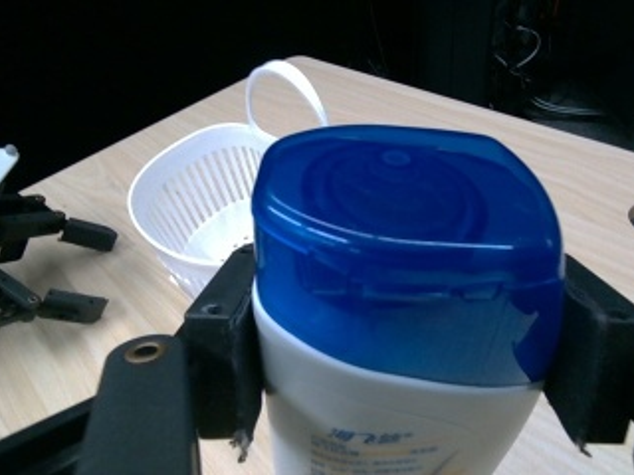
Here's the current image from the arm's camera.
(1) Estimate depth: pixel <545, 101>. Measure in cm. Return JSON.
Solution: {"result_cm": 162.1}
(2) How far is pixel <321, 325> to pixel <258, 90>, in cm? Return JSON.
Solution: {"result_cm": 58.3}
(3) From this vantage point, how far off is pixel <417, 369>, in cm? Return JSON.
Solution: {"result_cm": 6.6}
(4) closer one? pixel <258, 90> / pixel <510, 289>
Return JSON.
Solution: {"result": "pixel <510, 289>"}
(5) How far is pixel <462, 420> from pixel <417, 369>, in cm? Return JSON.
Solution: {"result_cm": 1.6}
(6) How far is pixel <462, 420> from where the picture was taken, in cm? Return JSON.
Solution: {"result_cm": 7.3}
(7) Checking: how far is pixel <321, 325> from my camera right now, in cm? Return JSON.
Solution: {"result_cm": 6.7}
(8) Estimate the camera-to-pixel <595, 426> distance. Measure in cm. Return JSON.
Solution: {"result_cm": 6.9}
